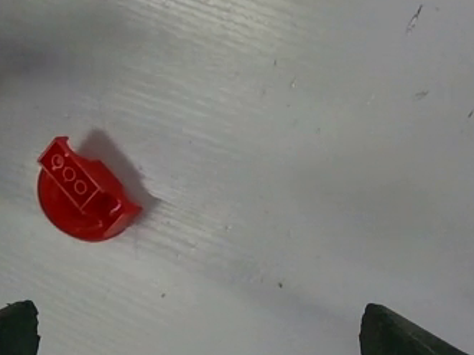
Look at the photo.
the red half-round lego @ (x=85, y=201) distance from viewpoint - 258 mm.
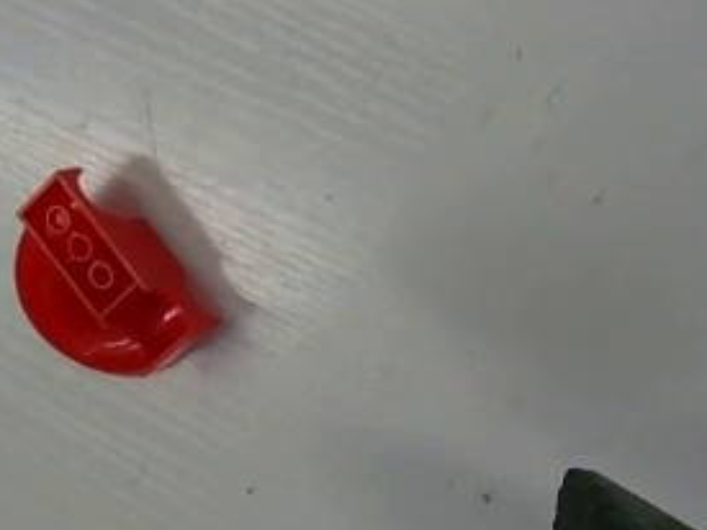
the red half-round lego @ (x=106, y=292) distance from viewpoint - 231 mm.
